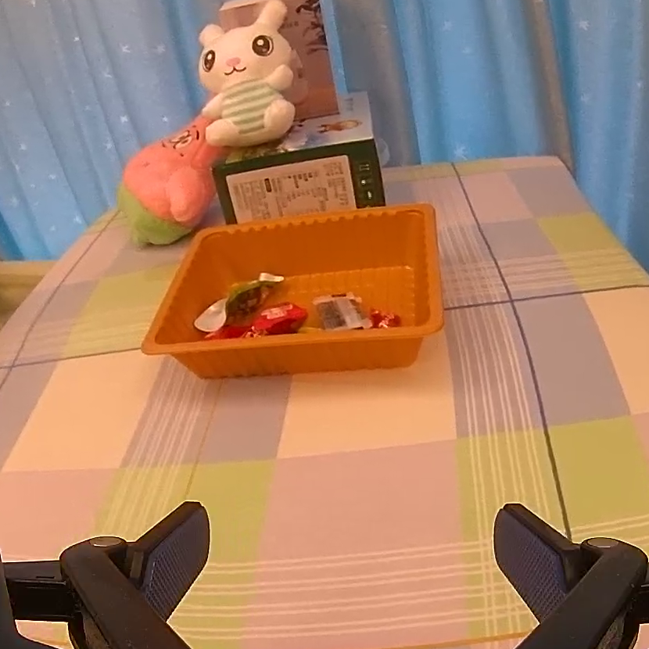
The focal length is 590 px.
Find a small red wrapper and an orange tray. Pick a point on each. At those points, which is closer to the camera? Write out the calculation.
Small red wrapper: pixel (285, 317), depth ≈ 55.0 cm
Orange tray: pixel (377, 253), depth ≈ 64.1 cm
Compare the depths: 55.0 < 64.1
Closer: small red wrapper
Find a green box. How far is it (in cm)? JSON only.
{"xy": [324, 165], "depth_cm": 67.2}
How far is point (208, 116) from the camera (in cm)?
67.7
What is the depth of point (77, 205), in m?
1.321
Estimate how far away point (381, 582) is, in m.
0.375
